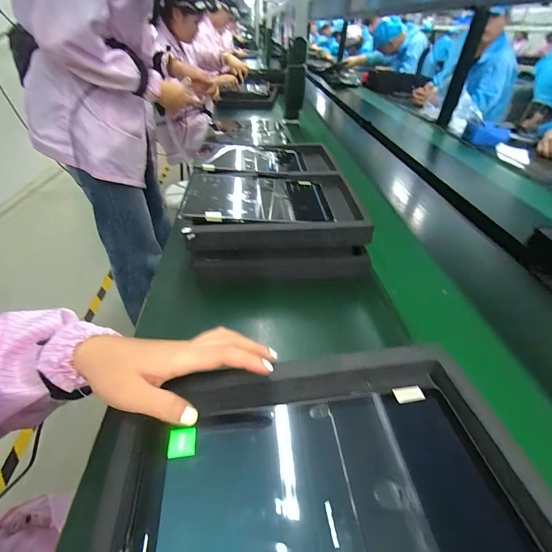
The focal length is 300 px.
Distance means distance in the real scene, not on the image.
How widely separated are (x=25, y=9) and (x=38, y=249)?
1490mm

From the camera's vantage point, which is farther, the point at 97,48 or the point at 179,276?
the point at 179,276

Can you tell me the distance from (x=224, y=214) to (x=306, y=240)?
13.8 centimetres

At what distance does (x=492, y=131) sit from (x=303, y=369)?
1280 millimetres

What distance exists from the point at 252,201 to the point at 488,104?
152.1 cm

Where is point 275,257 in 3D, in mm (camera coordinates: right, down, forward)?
(-2, -31, 495)

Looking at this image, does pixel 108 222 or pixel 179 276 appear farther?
pixel 179 276

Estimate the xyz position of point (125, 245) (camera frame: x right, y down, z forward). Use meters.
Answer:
(-0.493, -0.098, 0.967)

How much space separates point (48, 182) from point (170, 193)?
93.5cm

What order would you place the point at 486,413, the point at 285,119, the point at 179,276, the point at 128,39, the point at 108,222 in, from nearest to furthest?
the point at 486,413 → the point at 128,39 → the point at 108,222 → the point at 179,276 → the point at 285,119

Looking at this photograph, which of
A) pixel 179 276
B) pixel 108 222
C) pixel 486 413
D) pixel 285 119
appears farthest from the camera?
pixel 285 119

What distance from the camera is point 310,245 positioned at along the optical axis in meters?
0.48

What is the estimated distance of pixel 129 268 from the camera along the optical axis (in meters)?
1.01

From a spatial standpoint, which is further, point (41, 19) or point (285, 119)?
point (285, 119)

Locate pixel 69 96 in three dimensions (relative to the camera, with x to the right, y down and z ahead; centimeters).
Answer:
(-49.5, -43.0, 69.5)

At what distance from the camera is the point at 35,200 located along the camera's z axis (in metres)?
1.70

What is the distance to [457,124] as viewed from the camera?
1.20m

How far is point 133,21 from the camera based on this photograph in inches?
29.13

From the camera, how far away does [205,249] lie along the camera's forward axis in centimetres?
46.8

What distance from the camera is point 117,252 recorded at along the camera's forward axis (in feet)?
3.22

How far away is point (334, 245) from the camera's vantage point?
0.48 metres

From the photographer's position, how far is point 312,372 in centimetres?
27.2

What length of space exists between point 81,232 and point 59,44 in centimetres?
141.4
